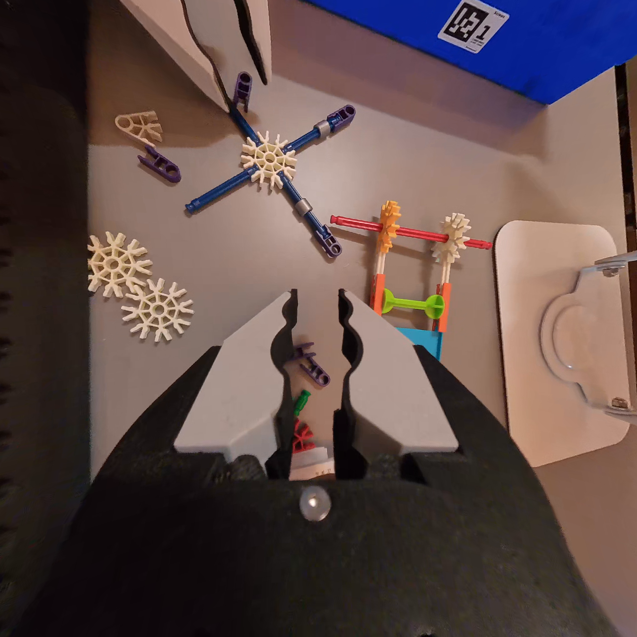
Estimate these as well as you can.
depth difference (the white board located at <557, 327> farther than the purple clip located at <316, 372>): 5.6 cm
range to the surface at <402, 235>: 21.9 cm
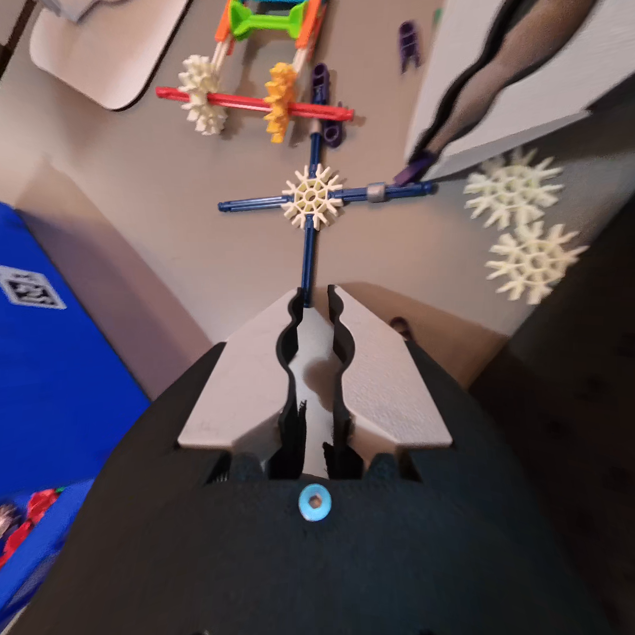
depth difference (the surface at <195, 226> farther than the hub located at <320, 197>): 3.0 cm
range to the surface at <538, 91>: 8.8 cm
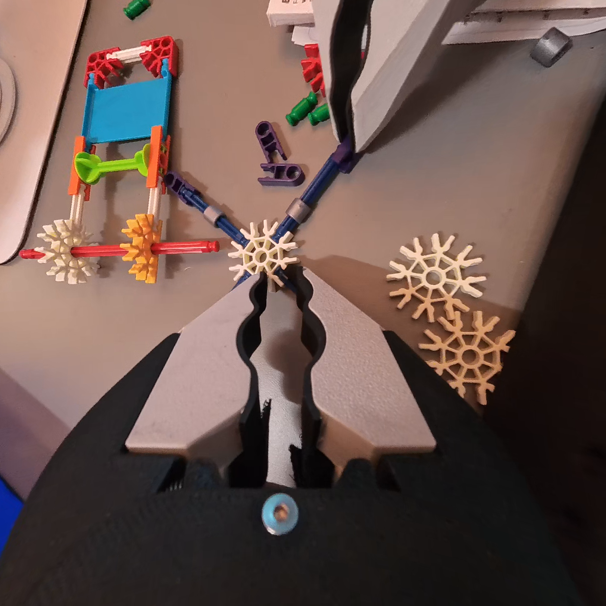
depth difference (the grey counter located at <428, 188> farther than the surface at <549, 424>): 3.3 cm
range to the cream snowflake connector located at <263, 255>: 15.8 cm
